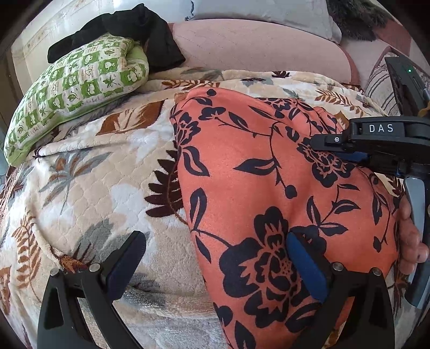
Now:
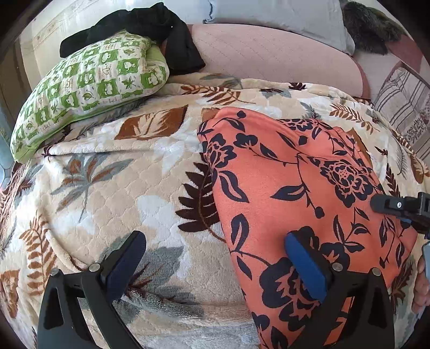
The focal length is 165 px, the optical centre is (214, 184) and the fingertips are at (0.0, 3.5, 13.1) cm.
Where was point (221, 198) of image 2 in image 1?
[184, 175]
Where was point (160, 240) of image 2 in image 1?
[128, 226]
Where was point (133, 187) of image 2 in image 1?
[109, 177]
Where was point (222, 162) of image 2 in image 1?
[187, 139]
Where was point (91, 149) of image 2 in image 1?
[74, 146]
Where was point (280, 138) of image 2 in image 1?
[253, 111]
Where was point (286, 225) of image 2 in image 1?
[252, 201]
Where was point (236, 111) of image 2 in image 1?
[206, 90]
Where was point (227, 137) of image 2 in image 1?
[193, 114]
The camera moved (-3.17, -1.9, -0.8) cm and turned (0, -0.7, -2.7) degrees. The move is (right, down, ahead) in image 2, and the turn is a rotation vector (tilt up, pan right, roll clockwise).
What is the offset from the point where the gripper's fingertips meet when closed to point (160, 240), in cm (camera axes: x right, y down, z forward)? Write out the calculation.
Same point in image 1: (128, 226)
Lens distortion: too large to triangulate
Depth: about 15.7 cm
Right of the camera: about -5.5 cm
Down from the camera: about 5.8 cm
Offset = (right, down, depth) - fingertips = (-5.5, 5.8, 15.7) - (0.0, 3.5, 13.1) = (-5.5, 2.3, 2.6) cm
Between the fingers? no
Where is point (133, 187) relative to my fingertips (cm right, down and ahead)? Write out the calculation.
Same point in image 1: (109, 177)
Lens distortion: too large to triangulate
Depth: about 19.6 cm
Right of the camera: about -10.4 cm
Down from the camera: about 0.3 cm
Offset = (right, down, depth) - fingertips = (-10.4, 0.3, 19.6) - (0.0, 3.5, 13.1) = (-10.4, -3.2, 6.5) cm
Between the fingers? no
